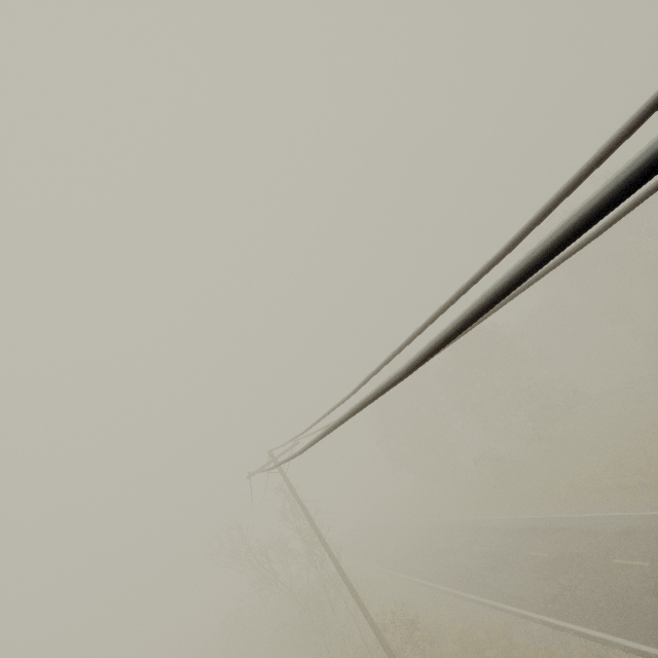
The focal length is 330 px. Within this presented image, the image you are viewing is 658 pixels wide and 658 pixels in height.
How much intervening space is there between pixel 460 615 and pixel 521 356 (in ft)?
82.3

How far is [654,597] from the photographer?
39.0 feet

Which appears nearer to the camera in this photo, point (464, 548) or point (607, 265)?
point (464, 548)

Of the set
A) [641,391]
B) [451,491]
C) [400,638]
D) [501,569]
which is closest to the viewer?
[400,638]

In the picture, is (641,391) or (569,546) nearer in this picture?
(569,546)

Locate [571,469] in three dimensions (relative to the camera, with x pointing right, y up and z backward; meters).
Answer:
(18.52, -10.74, -25.17)

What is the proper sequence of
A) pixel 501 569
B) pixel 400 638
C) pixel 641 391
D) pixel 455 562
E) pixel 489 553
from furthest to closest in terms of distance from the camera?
pixel 641 391
pixel 455 562
pixel 489 553
pixel 501 569
pixel 400 638

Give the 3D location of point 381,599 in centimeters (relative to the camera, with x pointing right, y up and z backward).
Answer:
(401, -2051, -2491)

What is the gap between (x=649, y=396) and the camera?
28.3 metres

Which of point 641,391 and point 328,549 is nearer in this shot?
point 328,549

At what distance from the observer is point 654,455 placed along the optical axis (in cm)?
2020

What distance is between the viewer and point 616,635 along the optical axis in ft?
38.0

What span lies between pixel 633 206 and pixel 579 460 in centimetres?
3084

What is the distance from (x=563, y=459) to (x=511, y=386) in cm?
1088

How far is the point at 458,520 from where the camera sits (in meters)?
29.3

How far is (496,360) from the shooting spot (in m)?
33.0

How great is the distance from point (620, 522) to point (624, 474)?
5258 mm

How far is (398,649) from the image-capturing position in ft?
53.0
